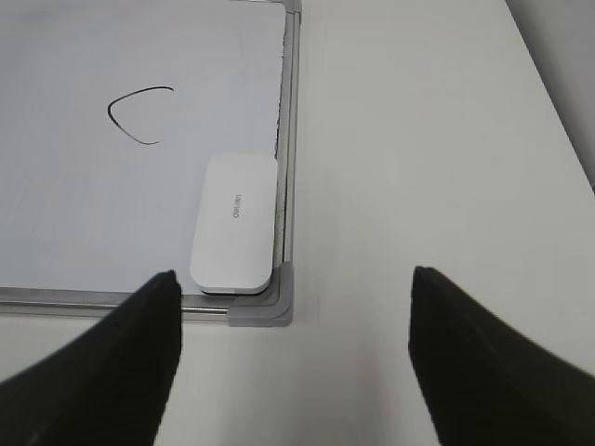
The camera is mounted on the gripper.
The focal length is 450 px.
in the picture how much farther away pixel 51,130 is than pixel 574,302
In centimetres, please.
8.3 cm.
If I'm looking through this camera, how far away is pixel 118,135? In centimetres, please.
44.8 cm.
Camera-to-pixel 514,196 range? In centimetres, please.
42.7 cm.
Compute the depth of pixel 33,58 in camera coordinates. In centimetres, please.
51.3 cm.
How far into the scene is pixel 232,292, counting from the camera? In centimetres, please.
33.1 cm.
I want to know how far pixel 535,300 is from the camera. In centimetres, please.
36.5 cm.
